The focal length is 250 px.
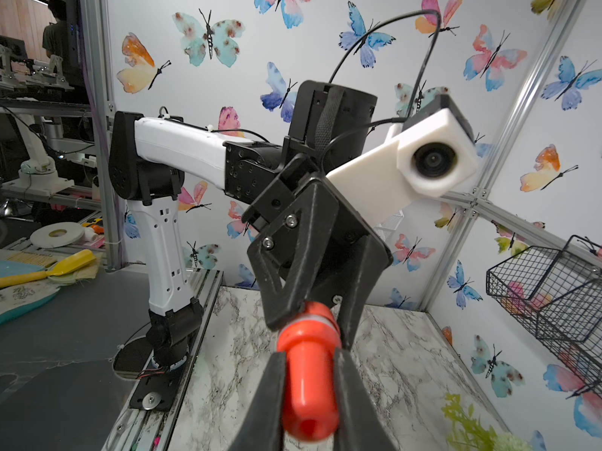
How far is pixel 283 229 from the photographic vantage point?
0.484 ft

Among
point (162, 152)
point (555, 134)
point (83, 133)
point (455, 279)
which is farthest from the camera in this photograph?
point (455, 279)

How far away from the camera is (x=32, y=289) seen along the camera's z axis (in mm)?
591

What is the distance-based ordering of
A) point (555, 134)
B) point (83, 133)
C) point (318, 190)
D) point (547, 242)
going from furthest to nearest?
point (83, 133)
point (555, 134)
point (547, 242)
point (318, 190)

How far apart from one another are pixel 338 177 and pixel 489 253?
2.515 feet

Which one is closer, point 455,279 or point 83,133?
point 83,133

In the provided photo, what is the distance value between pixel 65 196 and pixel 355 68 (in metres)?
1.22

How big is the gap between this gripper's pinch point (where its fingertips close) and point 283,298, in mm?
26

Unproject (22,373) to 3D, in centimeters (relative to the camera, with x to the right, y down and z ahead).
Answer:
(-50.4, 24.9, 46.3)

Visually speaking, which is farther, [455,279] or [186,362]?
[455,279]

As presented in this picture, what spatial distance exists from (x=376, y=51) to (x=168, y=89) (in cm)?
51.6

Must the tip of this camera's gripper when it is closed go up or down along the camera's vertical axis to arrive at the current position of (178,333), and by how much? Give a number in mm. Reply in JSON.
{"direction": "down", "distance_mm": 135}

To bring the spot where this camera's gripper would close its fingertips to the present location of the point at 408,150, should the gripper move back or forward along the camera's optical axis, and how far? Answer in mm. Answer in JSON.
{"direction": "forward", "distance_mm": 30}

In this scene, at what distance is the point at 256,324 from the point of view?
67.8cm

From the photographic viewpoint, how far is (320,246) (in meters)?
0.12

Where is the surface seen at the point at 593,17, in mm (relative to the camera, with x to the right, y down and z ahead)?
(645, -428, 547)

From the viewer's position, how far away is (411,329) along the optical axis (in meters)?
0.79

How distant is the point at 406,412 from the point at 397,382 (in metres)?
0.07

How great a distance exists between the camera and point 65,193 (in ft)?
3.51

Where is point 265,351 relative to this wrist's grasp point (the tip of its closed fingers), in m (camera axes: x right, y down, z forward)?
(-0.088, 0.235, 0.518)

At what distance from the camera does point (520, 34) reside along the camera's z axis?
619 mm

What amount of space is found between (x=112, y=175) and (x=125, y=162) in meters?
0.05

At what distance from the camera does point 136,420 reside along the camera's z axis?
0.44 meters

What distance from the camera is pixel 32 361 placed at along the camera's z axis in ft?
1.58

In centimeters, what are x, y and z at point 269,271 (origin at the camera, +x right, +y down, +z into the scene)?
(-1.7, 2.3, 13.6)

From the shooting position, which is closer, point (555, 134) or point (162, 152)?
point (162, 152)

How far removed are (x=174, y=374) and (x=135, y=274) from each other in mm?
343
